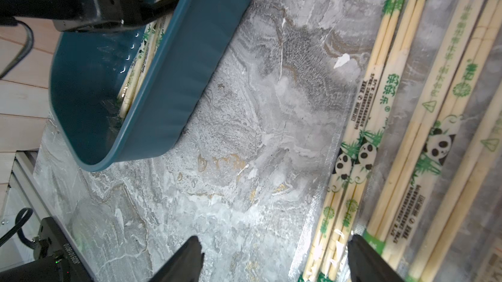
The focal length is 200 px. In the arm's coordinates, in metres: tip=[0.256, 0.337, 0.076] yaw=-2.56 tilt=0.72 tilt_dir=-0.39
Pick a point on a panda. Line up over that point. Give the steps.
Panda: pixel (439, 142)
Spot straight below the gripper: (314, 214)
Error right in the picture: about 0.077 m
Error up in the picture: about 0.049 m
Picture right, in the arm's axes = (cos(yaw), sin(yaw)) = (cos(-2.56), sin(-2.56)) = (-0.836, -0.549)
Picture up, in the arm's axes = (-sin(yaw), cos(yaw)) = (0.549, -0.836)
Move = error right * picture right + error up * picture up = 0.077 * (-0.836, -0.549) + 0.049 * (0.549, -0.836) = (-0.037, -0.083) m
Target = tip + move = (0.256, 0.337) + (-0.037, -0.083) = (0.219, 0.254) m
Distance to move = sqrt((-0.037)^2 + (-0.083)^2) = 0.091 m
Lined up before the move (within 0.02 m)? 0.091 >= 0.02, so no
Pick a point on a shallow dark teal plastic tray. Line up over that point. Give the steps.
Shallow dark teal plastic tray: pixel (93, 58)
Spot straight below the gripper: (314, 214)
Error right in the picture: about -0.256 m
Error up in the picture: about 0.147 m
Picture right, in the arm's axes = (cos(yaw), sin(yaw)) = (cos(-2.56), sin(-2.56)) = (-0.836, -0.549)
Picture up, in the arm's axes = (-sin(yaw), cos(yaw)) = (0.549, -0.836)
Move = error right * picture right + error up * picture up = -0.256 * (-0.836, -0.549) + 0.147 * (0.549, -0.836) = (0.295, 0.018) m
Target = tip + move = (0.256, 0.337) + (0.295, 0.018) = (0.551, 0.355) m
Distance to move = sqrt(0.295^2 + 0.018^2) = 0.296 m
Lined up before the move (within 0.02 m)? 0.296 >= 0.02, so no
